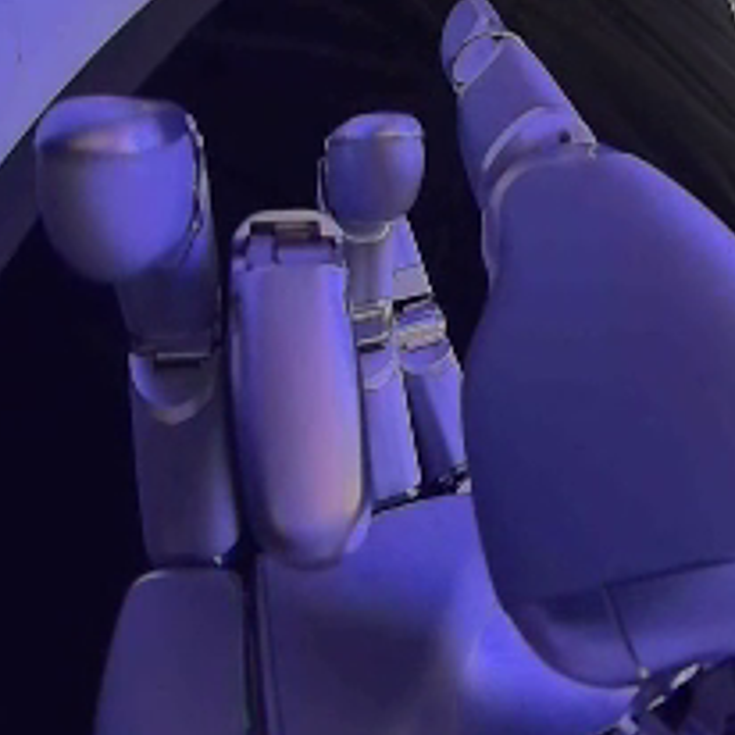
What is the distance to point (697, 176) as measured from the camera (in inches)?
44.11

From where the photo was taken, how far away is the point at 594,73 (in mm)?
1079

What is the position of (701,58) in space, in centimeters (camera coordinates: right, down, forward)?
(128.0, -93.0, 138.1)

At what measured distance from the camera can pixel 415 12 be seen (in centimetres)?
85.8

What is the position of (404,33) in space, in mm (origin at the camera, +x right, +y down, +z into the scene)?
(53, -505, 825)

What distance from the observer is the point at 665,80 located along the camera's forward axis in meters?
1.220

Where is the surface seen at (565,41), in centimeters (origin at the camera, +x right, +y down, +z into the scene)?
(51.0, -69.0, 106.9)

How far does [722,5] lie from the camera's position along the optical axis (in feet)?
5.567

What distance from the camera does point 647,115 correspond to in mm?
1114

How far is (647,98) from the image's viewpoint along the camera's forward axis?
3.755 ft

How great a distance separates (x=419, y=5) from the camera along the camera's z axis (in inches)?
34.11

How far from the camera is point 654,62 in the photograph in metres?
1.230
